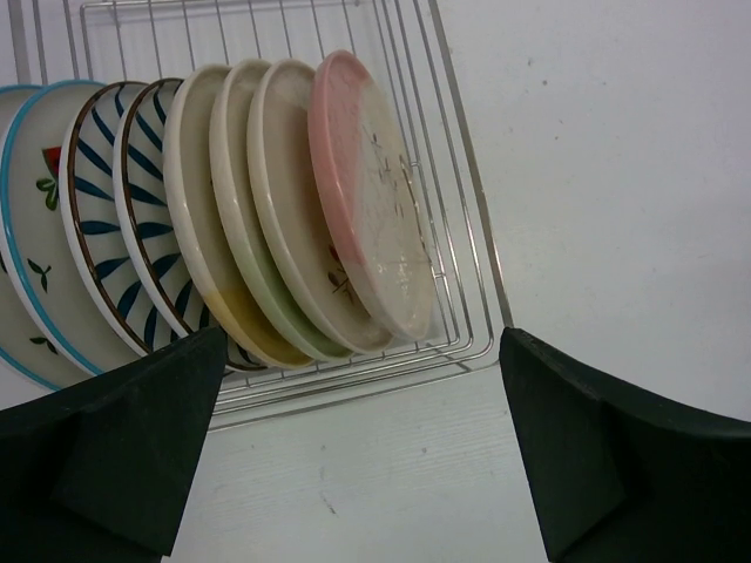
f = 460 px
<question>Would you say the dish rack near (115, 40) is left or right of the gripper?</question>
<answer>Left.</answer>
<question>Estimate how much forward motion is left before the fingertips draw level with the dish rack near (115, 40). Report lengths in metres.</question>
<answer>0.366 m.</answer>
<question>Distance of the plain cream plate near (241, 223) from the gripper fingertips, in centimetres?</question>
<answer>11.1 cm.</answer>
